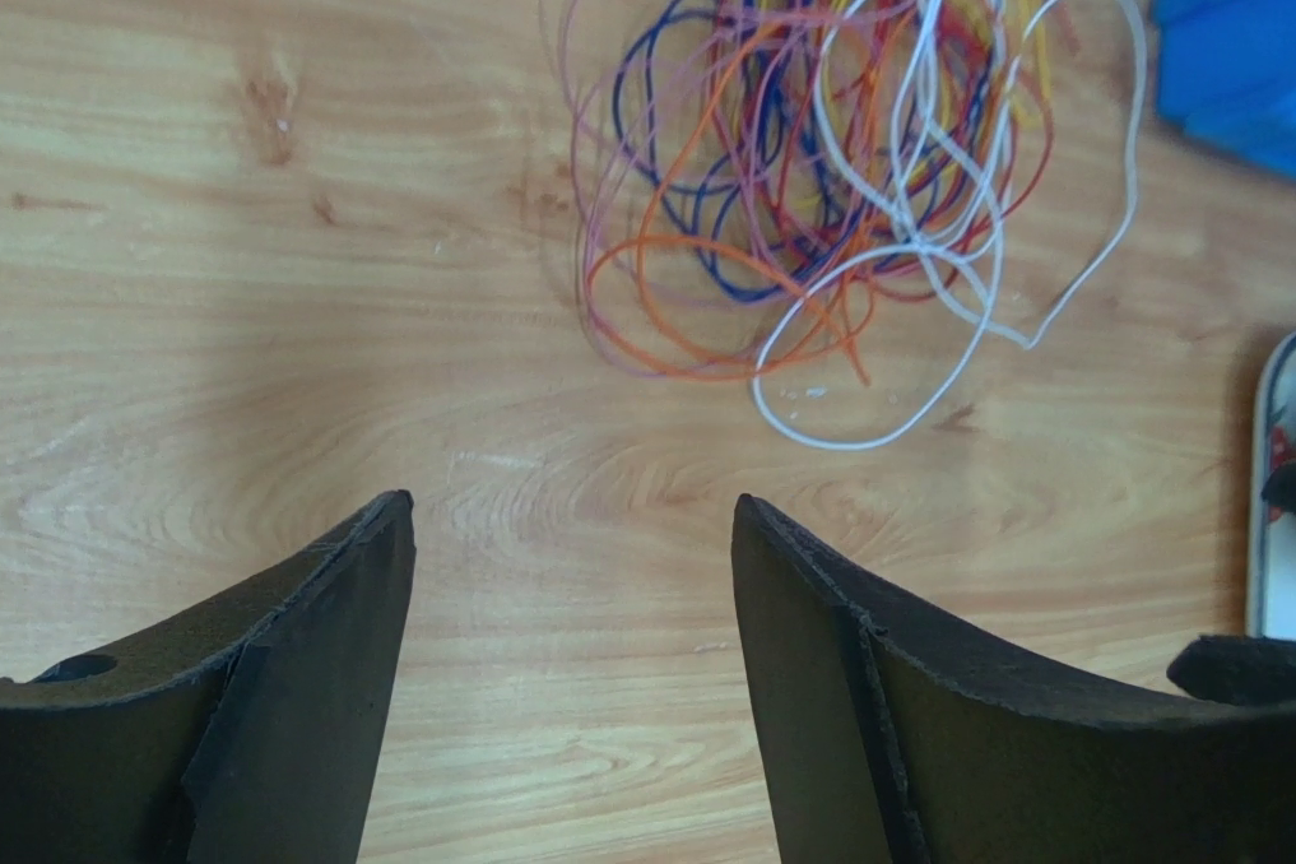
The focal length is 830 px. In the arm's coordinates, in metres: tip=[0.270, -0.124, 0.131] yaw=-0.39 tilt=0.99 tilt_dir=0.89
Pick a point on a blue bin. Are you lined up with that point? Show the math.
Blue bin: pixel (1263, 8)
Where the gripper would land, going straight down: (422, 491)
Error right in the image ≈ 0.338 m
Error up in the image ≈ 0.202 m
Image right, in the arm's axes = (cos(yaw), sin(yaw)) = (cos(-0.39), sin(-0.39)) = (0.925, -0.380)
Image up, in the arm's axes = (-sin(yaw), cos(yaw)) = (0.380, 0.925)
Move = error right × image right + error up × image up = 0.338 × (0.925, -0.380) + 0.202 × (0.380, 0.925) = (0.389, 0.058) m
Target = tip + move = (0.270, -0.124) + (0.389, 0.058) = (0.659, -0.066) m
Length of the move = √(0.389² + 0.058²) = 0.393 m
Lined up (within 0.02 m)? 0.393 ≥ 0.02, so no
